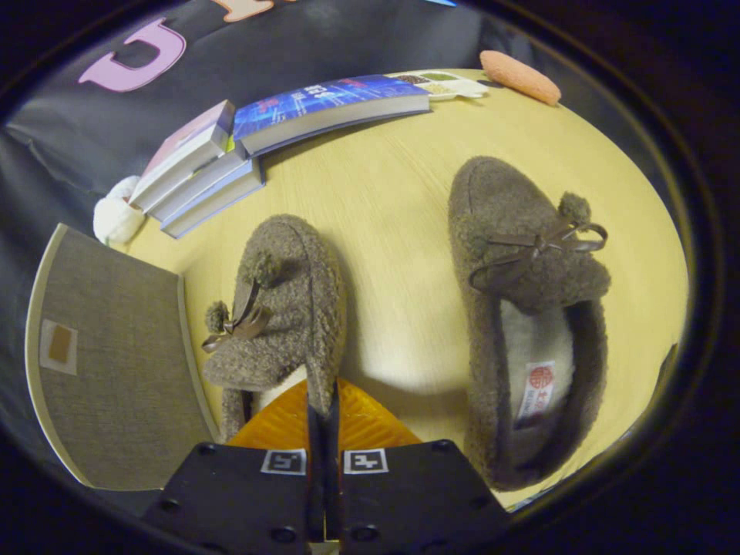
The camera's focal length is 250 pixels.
Q: Where in the image can you see a wide blue book? Return JSON.
A: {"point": [328, 109]}
Q: Depth of the fuzzy brown shoe near (281, 308) from the viewer? Answer in mm. Return JSON.
A: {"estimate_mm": 129}
Q: How far do you reckon the spot at (314, 377) is from the spot at (345, 283)? Answer in mm. Return JSON.
A: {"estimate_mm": 101}
Q: What's the range from the camera to the spot at (183, 117)? Answer in mm. Return JSON.
A: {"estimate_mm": 405}
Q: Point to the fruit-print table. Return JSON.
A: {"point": null}
Q: Distance of the wooden table near (398, 254) from the lens? Answer in mm. Return JSON.
A: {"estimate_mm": 201}
